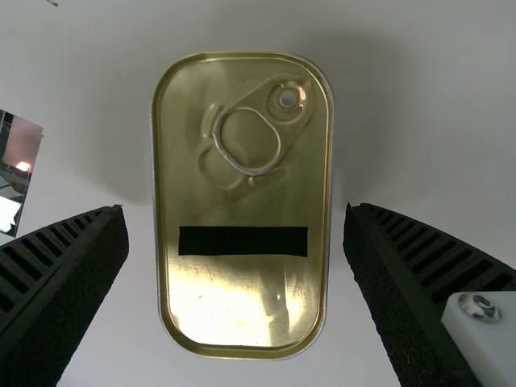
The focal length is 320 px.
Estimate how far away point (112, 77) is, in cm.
14.8
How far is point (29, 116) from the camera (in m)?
0.15
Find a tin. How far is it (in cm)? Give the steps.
Position in the image: (242, 294)
Edges: (236, 358), (244, 52)
Span in pixels = √((244 − 236)² + (358 − 52)²) = 306 px
Real span ≈ 10.9 cm
Depth = focal length × real span / span in pixels = 320 × 10.9 / 306 = 11.4 cm
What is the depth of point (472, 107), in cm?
14.6
